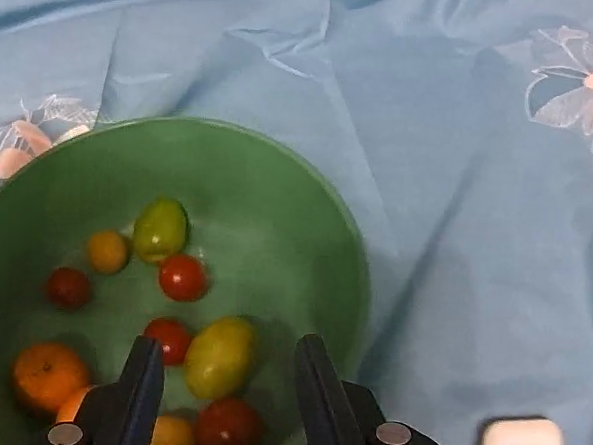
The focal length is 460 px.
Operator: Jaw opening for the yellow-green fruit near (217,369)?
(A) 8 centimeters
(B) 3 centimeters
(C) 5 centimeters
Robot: B
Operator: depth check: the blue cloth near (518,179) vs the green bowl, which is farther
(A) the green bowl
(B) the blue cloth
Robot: B
